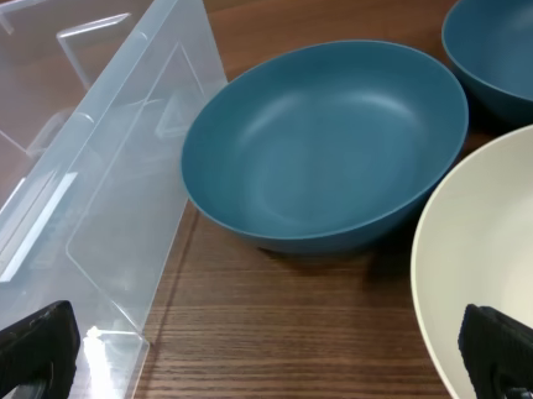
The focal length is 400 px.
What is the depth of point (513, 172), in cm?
23.0
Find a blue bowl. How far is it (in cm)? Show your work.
Pixel: (323, 143)
Endpoints: (236, 231), (417, 50)
Size in the image = sqrt((417 - 236)**2 + (231 - 50)**2) = 256 px
Actual size ~ 19.4 cm
Depth = focal length * actual size / size in the image = 400 * 19.4 / 256 = 30.3 cm
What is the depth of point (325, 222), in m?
0.280
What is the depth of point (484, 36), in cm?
34.6
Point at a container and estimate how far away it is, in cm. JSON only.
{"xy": [45, 103], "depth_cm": 48.2}
